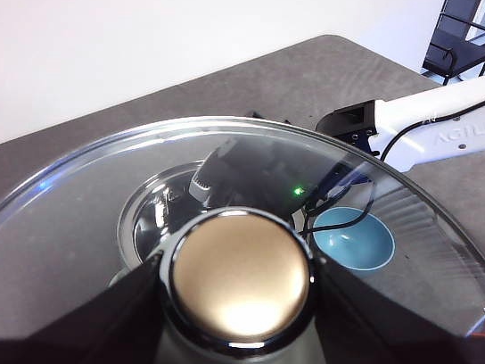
> Please tell me the depth of point (281, 258) as seen from the camera.
10.9cm
> Tell me whether point (300, 68) is closer to the camera than the lid at (81, 224).
no
> Which sits closer to the camera, point (64, 279) or point (368, 287), in this frame?
point (368, 287)
> What's the depth of point (349, 89) in this frame?
101.6cm
> How far from the lid at (81, 224) is point (25, 94)?
73.1cm
> For this image, determine the depth of point (423, 166).
80.4cm
